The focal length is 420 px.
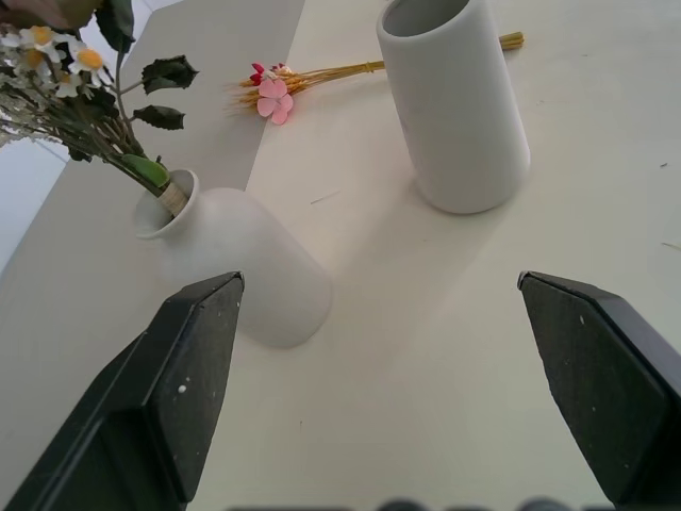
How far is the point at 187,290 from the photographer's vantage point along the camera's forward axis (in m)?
0.086

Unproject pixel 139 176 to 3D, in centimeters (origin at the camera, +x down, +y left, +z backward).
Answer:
(-4.5, 10.9, -22.7)

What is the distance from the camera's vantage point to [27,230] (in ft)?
1.936

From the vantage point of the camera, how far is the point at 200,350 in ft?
0.242

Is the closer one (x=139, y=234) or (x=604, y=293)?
(x=604, y=293)

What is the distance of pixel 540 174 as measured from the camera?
29.3 cm

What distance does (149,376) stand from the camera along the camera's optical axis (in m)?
0.061

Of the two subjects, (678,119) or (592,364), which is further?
(678,119)

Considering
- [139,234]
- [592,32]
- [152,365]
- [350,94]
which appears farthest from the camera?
[350,94]

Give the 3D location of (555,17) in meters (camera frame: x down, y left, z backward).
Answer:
(-0.209, -0.187, -0.356)

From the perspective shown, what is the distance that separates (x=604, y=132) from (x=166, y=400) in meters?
0.326

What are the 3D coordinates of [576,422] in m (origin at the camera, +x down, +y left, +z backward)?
(0.032, -0.046, -0.081)

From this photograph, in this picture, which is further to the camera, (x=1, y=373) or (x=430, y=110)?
(x=1, y=373)

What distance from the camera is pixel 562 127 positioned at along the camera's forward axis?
0.994 ft

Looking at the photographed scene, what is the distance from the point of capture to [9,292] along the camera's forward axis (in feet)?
1.762

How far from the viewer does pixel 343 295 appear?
1.044 ft

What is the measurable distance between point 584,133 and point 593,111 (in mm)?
21

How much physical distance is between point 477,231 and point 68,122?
249 mm

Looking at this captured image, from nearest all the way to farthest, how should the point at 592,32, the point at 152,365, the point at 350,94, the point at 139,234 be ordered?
the point at 152,365 → the point at 139,234 → the point at 592,32 → the point at 350,94

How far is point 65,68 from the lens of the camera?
17.4 centimetres

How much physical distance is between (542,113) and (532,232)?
0.345 ft

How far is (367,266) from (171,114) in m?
0.175

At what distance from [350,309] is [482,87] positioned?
0.559 ft
